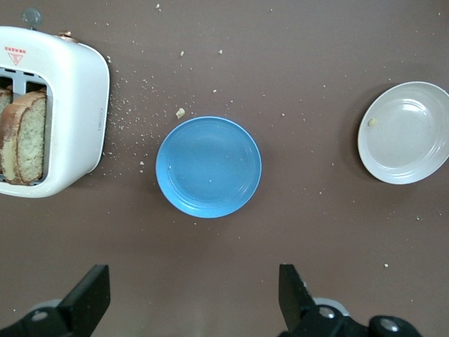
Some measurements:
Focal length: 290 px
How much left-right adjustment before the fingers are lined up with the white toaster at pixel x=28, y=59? left: 0.219 meters
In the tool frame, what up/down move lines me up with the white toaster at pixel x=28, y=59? up: 0.171 meters
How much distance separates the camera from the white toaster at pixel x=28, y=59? 0.353 meters
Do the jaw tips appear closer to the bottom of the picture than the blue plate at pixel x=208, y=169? yes
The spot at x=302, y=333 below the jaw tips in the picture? yes
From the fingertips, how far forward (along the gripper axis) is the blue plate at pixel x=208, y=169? 0.404 meters
